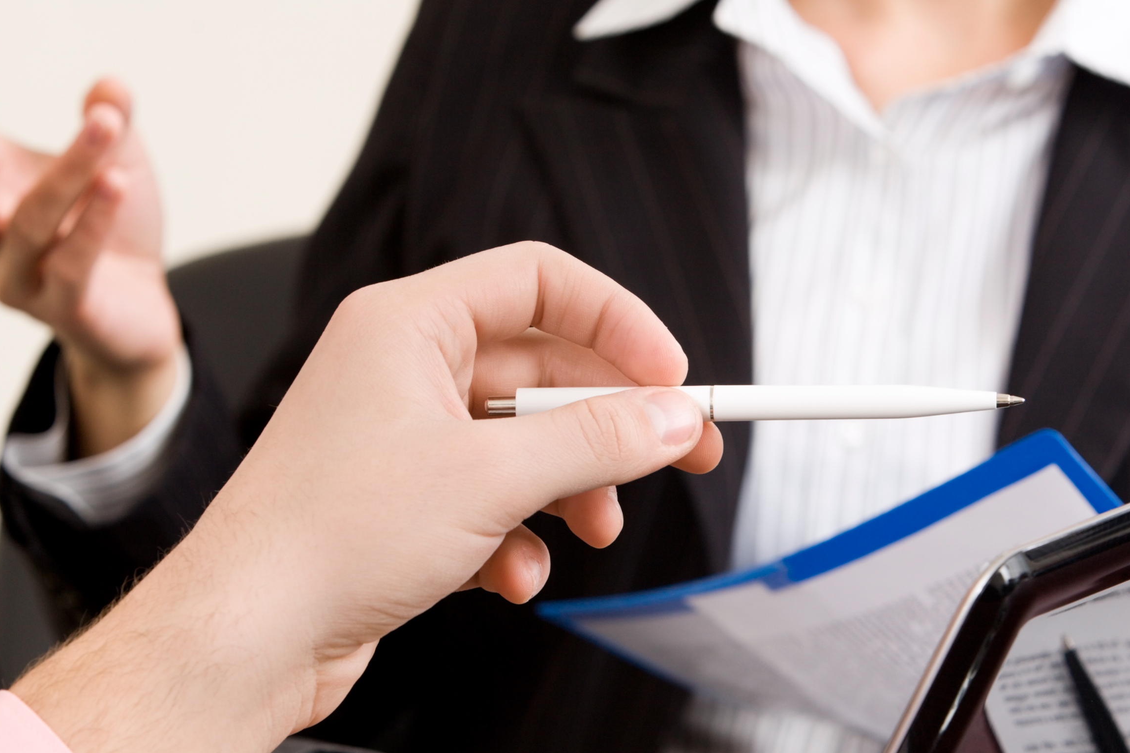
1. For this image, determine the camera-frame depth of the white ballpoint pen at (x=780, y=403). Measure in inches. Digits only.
21.5
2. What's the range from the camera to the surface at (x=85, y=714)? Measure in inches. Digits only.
19.3
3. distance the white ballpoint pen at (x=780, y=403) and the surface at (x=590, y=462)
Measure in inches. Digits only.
2.3
